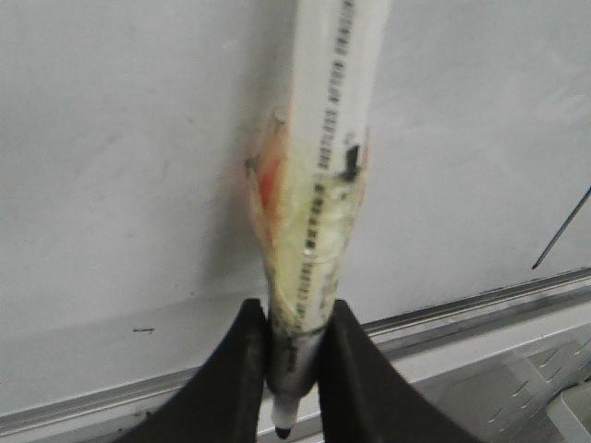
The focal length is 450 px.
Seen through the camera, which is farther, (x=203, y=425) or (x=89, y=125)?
(x=89, y=125)

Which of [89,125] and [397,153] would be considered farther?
[397,153]

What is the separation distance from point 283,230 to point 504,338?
0.708ft

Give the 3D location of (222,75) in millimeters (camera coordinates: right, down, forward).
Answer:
(-14, -25, 88)

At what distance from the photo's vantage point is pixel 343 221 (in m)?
0.088

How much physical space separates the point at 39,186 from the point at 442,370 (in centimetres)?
21.2

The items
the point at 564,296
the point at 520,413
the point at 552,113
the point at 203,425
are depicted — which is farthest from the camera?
the point at 520,413

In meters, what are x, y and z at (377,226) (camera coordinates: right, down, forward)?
(0.025, 0.007, 0.139)

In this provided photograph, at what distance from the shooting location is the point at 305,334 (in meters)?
0.099

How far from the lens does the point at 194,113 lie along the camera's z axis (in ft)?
0.298

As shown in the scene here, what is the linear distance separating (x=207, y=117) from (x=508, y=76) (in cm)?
7.9

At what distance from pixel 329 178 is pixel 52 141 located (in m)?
0.051

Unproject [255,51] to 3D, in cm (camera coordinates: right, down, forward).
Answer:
(-0.8, -2.9, 8.8)

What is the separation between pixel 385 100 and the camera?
0.108 m

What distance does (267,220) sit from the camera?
9.2 cm

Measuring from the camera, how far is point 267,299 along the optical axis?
0.141 meters

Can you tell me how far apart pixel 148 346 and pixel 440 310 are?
121mm

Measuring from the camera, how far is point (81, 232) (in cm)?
9.9

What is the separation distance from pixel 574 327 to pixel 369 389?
25.8 centimetres

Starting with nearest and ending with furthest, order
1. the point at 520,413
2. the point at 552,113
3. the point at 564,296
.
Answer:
the point at 552,113 → the point at 564,296 → the point at 520,413

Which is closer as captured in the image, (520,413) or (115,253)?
(115,253)

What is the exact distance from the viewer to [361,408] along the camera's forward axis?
2.75 inches

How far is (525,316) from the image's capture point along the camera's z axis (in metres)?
0.268
